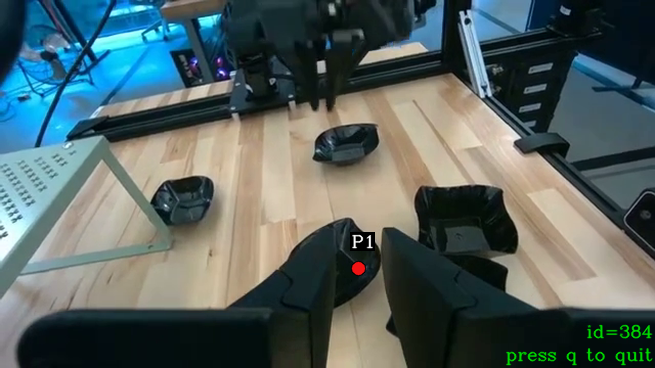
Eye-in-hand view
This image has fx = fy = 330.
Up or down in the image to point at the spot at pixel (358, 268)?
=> Down.
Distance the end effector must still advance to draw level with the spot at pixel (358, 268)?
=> 16.8 centimetres.
